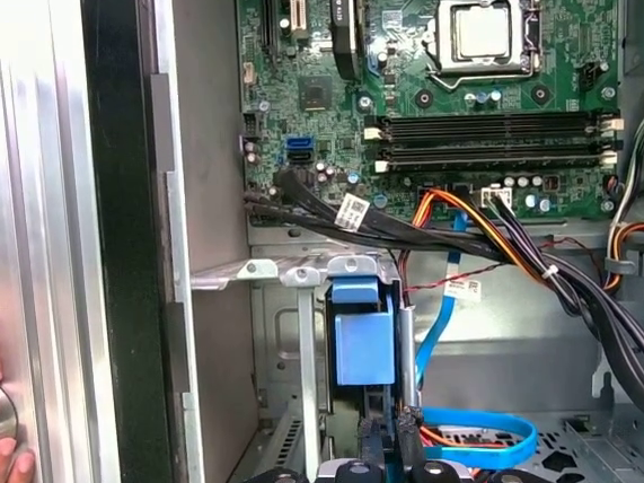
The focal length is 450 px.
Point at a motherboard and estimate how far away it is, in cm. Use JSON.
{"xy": [387, 93], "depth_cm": 28.9}
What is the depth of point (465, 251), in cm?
24.6
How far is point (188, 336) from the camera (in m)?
0.154
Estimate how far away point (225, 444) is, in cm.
24.0
